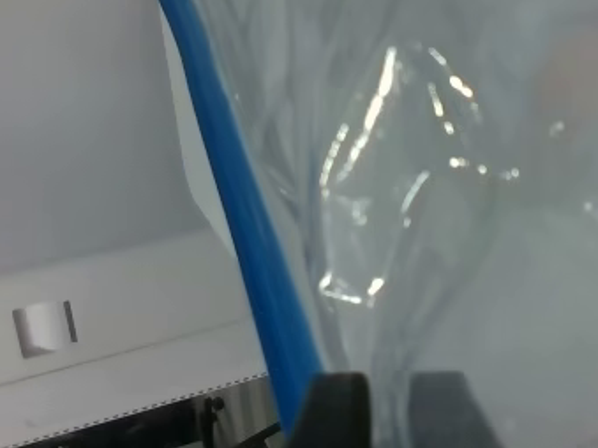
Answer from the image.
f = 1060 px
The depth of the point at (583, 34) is 10.6 inches.
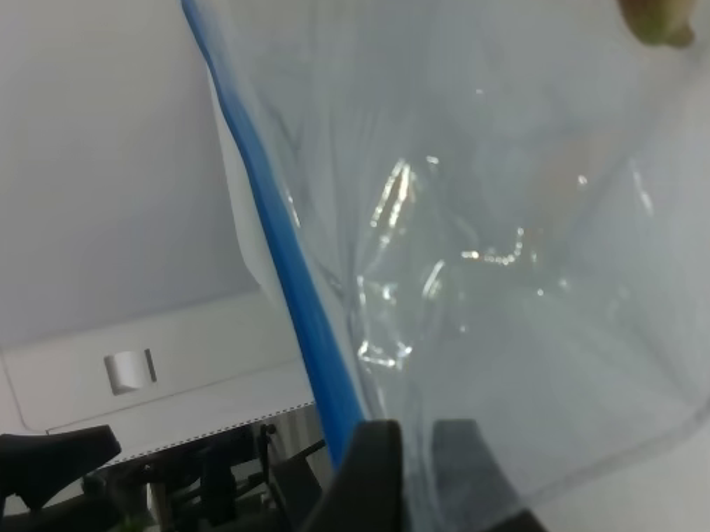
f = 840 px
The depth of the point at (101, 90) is 29.5 inches.
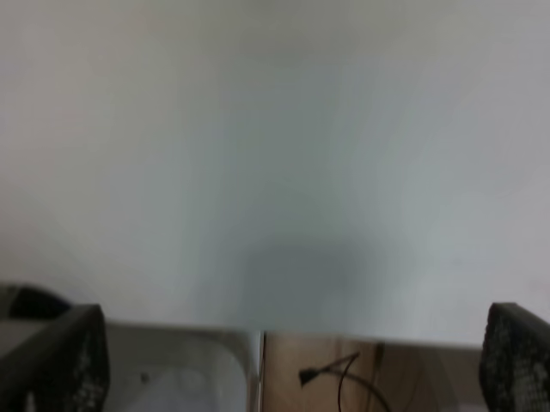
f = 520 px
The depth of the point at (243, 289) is 12.8 inches.
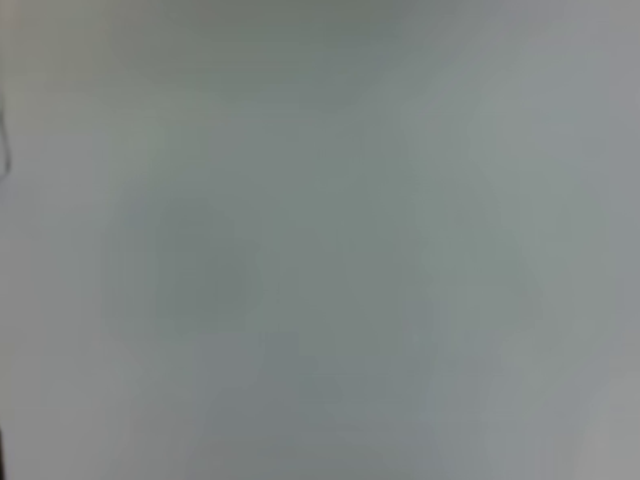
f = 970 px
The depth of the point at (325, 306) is 15.8 inches.
